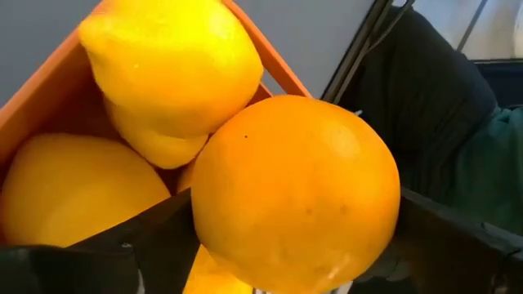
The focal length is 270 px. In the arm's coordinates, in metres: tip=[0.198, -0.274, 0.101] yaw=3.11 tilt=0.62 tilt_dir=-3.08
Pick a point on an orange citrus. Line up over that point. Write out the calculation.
Orange citrus: pixel (295, 192)
Where the gripper would land: (192, 141)
Offset right in the picture ≈ -0.022 m (as if seen from straight overhead; perspective puts the point's pixel right of the landing spot)
Offset up in the picture ≈ 0.019 m (as if seen from straight overhead; perspective puts the point's pixel below the landing spot)
Picture right, in the arm's axes = (cos(yaw), sin(yaw)) = (cos(3.11), sin(3.11)) = (-1.000, 0.032)
Picture up, in the arm's axes = (-sin(yaw), cos(yaw)) = (-0.032, -1.000)
Move = offset right * picture right + offset up * picture up = -0.022 * (-1.000, 0.032) + 0.019 * (-0.032, -1.000) = (0.021, -0.020) m
Goal = tip + move = (0.198, -0.274) + (0.021, -0.020) = (0.219, -0.294) m
Distance to move = sqrt(0.021^2 + (-0.020)^2) = 0.029 m
Lined up already (within 0.02 m)? 0.029 >= 0.02, so no
